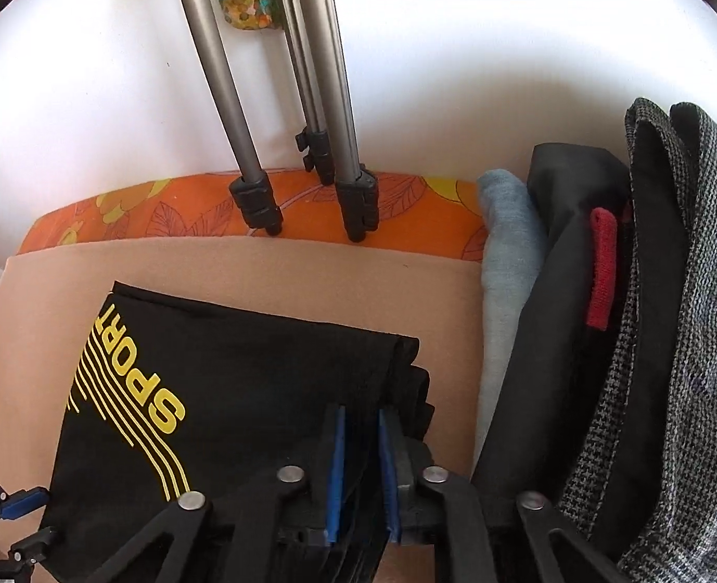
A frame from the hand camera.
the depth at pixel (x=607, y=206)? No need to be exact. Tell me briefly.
Pixel (x=607, y=206) sits 114mm from the camera.

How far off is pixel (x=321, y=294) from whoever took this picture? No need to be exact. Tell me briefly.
The distance from the camera to pixel (x=321, y=294) is 195mm.

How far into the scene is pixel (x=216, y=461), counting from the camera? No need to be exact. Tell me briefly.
Pixel (x=216, y=461) is at a depth of 131mm.

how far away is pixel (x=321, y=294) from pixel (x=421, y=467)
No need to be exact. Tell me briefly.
A string stretched from pixel (x=421, y=467) to pixel (x=321, y=294) would measure 133mm.

